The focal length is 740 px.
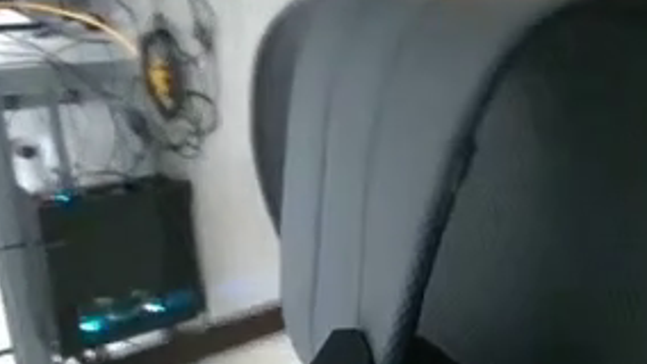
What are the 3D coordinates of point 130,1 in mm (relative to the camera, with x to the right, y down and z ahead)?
(-618, -577, 2403)

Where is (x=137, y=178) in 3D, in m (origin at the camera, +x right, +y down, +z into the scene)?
(-0.594, -0.008, 2.361)

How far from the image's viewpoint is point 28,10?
8.720ft

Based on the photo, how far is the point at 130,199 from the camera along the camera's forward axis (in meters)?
2.21

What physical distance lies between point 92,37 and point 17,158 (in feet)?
1.74

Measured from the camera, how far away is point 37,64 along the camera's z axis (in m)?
2.40

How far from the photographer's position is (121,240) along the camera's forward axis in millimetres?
2195

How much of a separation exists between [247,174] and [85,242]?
0.54 meters

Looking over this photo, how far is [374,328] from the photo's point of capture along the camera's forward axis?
10.2 centimetres

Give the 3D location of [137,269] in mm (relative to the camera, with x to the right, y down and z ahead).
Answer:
(-564, 269, 2225)

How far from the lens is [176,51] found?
2209 millimetres

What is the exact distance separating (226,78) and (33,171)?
742 mm

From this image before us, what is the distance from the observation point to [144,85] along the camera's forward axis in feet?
7.85

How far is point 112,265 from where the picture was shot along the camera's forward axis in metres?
2.18

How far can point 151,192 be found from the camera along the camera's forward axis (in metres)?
2.24
